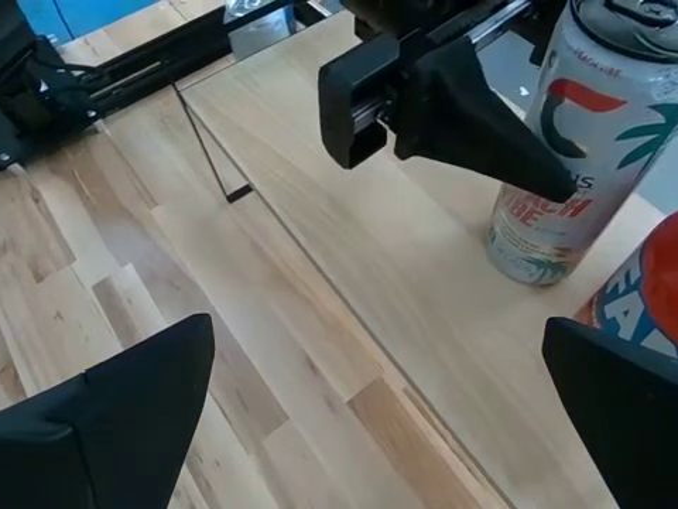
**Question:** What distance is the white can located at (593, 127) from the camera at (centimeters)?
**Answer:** Approximately 16.3 centimeters

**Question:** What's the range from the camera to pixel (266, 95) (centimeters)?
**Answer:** Approximately 36.7 centimeters

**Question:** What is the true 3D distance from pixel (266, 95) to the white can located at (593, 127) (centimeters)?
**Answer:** Approximately 26.6 centimeters

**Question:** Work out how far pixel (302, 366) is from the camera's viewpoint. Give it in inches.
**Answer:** Approximately 15.9 inches

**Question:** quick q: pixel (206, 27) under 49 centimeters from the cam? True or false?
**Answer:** False

